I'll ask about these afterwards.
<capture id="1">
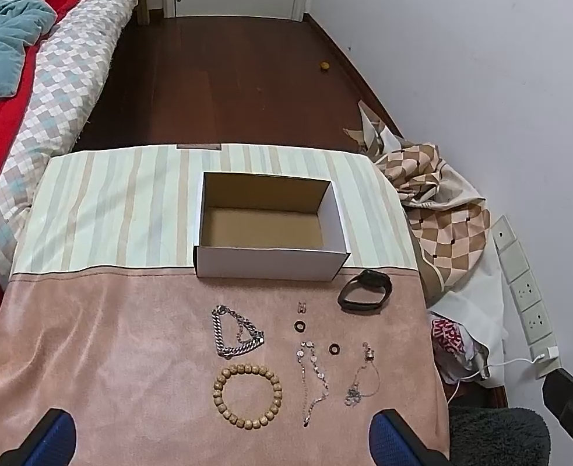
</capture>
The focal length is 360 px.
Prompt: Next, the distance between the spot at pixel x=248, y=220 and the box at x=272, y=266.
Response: roughly 9.9 cm

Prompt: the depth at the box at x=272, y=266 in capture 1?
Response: roughly 42.3 cm

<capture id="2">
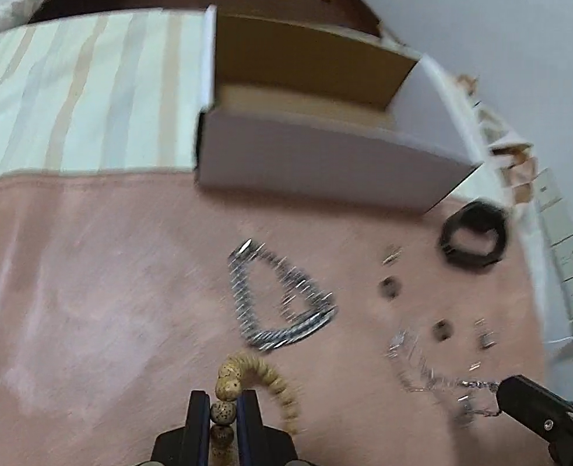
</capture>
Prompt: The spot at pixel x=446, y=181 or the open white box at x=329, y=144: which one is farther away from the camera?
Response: the spot at pixel x=446, y=181

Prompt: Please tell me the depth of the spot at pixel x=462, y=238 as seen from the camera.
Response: roughly 28.3 cm

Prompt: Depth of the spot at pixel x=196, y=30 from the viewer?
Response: roughly 31.9 cm

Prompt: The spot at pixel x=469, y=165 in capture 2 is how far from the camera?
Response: roughly 22.2 cm

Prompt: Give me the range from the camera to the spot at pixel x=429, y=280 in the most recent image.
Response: roughly 25.0 cm

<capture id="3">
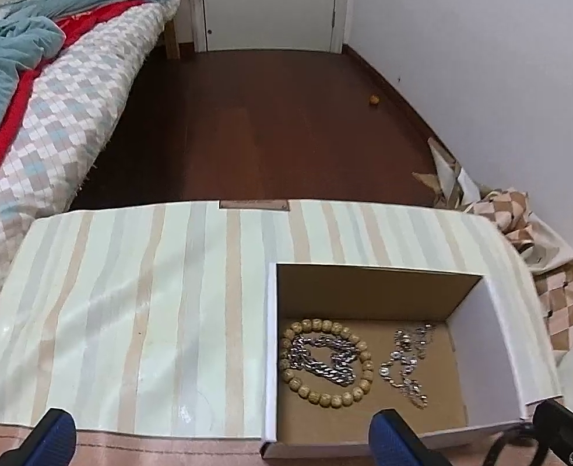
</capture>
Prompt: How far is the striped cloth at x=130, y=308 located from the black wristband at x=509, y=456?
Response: roughly 35.6 cm

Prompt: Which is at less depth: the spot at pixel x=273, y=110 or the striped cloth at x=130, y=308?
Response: the striped cloth at x=130, y=308

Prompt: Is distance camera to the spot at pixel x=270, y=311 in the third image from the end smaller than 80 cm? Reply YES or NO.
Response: YES

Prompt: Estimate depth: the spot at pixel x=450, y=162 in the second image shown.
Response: roughly 22.2 cm

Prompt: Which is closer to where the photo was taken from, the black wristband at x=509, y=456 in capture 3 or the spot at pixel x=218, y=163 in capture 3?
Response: the black wristband at x=509, y=456 in capture 3

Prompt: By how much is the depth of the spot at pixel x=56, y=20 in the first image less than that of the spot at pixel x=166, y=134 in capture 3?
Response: 44.1 cm

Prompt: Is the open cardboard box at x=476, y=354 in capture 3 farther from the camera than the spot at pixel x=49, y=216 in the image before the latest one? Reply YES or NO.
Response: YES

